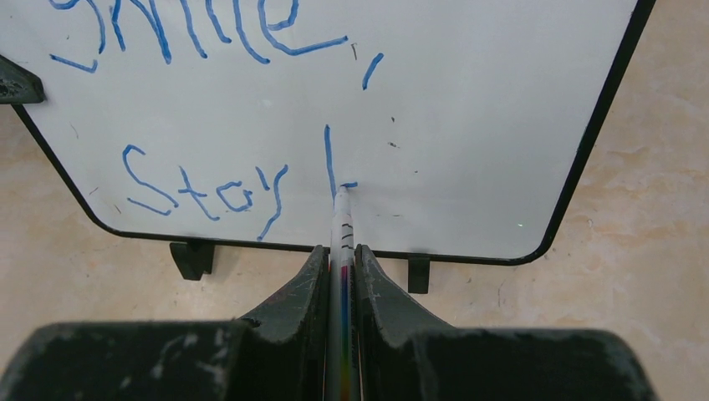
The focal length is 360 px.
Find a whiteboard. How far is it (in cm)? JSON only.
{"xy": [227, 106], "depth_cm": 18.5}
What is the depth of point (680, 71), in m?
0.271
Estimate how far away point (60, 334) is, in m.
0.033
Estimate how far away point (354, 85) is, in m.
0.168
